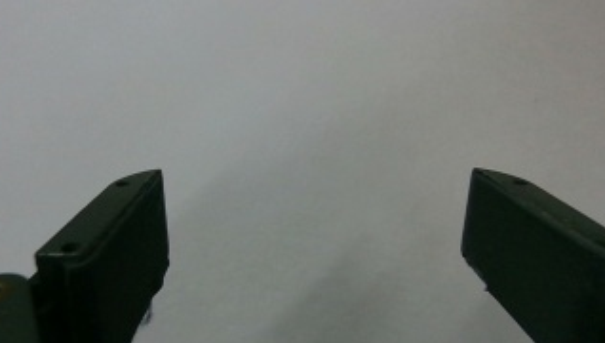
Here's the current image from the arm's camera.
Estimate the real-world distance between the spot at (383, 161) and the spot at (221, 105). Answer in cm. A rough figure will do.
8
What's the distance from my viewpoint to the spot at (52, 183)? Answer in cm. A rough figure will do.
20
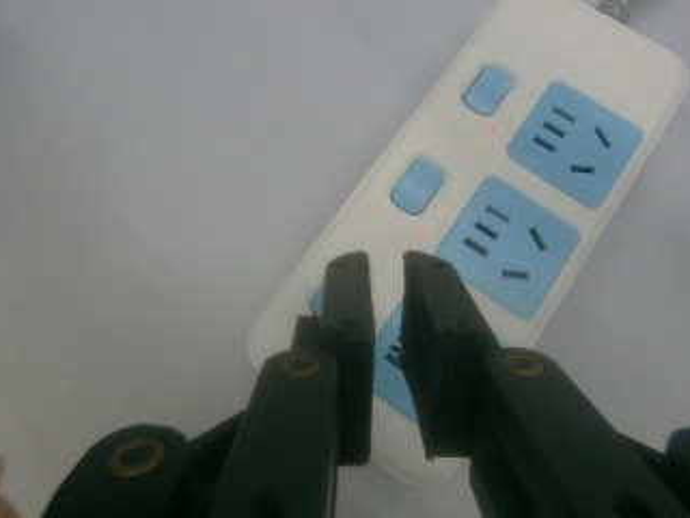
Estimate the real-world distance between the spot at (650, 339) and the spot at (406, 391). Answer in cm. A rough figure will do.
10
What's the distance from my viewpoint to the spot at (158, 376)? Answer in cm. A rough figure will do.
16
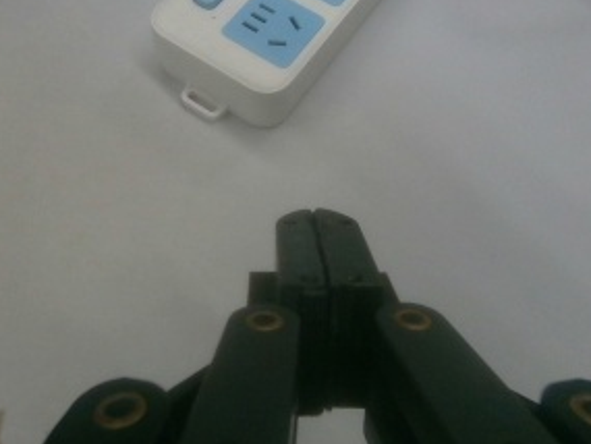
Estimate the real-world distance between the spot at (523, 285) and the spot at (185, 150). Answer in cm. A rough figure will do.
16
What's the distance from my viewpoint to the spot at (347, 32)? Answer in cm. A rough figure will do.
22
